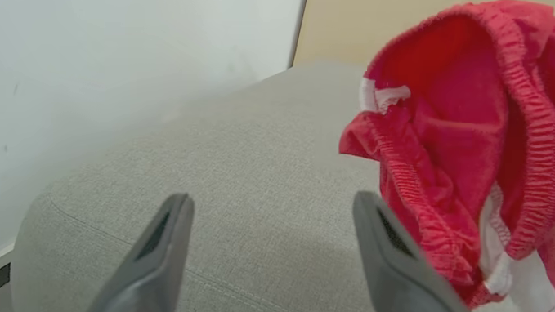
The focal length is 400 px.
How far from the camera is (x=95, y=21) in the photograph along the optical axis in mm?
687

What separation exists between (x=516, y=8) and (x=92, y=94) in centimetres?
71.6

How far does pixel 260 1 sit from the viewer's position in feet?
4.03

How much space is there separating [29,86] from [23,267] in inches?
12.58

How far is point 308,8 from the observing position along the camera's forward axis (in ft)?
4.75

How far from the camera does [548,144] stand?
0.574 feet

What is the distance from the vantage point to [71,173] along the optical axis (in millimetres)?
453

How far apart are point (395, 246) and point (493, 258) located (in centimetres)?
13.2

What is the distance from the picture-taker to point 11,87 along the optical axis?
0.58m

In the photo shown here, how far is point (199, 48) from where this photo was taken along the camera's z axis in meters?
1.02

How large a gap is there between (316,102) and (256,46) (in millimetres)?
660

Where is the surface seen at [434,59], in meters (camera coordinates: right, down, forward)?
(0.082, -0.050, 0.211)

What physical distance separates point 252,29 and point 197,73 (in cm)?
30.7

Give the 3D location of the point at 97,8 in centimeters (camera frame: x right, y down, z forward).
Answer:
(-31.2, -25.6, 68.5)

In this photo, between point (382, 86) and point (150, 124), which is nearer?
point (382, 86)

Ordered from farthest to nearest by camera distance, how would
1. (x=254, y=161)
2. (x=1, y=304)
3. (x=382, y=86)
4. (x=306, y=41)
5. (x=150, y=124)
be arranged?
(x=306, y=41) > (x=150, y=124) > (x=1, y=304) > (x=254, y=161) > (x=382, y=86)

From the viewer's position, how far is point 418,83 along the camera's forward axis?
0.723 ft

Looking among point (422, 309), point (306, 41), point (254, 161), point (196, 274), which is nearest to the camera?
point (422, 309)

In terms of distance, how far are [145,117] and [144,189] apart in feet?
1.71

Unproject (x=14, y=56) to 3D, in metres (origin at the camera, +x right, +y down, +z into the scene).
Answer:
(-0.390, -0.148, 0.573)

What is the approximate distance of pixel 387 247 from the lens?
0.08m

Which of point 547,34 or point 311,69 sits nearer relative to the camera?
point 547,34
